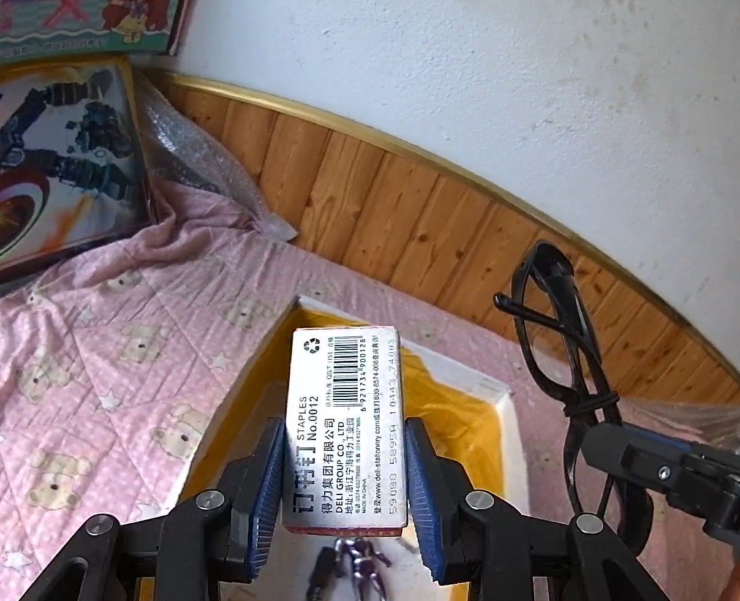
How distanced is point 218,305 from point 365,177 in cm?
30.2

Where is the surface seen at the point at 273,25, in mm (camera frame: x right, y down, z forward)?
(-141, -443, 472)

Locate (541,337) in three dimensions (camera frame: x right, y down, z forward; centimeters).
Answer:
(32.7, 6.4, 66.3)

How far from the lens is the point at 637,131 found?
45.6cm

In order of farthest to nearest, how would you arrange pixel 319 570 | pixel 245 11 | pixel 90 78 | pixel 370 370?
pixel 245 11
pixel 90 78
pixel 319 570
pixel 370 370

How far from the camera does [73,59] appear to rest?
13.74 inches

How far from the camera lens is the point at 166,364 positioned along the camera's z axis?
34.8 cm

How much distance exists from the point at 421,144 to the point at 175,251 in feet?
1.298

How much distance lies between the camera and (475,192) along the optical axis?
56.2 cm

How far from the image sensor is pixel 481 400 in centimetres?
35.4

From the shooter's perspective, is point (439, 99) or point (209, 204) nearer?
point (439, 99)

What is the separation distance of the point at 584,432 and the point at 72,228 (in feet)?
1.808

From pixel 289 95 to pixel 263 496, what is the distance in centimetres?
59.8

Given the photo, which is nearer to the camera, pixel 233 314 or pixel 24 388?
pixel 24 388

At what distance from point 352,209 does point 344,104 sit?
0.572 feet

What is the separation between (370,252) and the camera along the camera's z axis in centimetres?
64.5

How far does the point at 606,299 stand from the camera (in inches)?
23.78

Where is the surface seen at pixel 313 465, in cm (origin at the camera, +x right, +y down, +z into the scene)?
(-1.6, 4.8, 10.2)

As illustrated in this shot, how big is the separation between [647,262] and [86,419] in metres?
0.845

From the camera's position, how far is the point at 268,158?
0.586 meters

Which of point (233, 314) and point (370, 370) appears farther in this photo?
point (233, 314)

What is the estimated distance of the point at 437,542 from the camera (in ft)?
0.220

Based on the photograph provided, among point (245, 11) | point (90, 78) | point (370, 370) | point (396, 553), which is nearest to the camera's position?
point (370, 370)
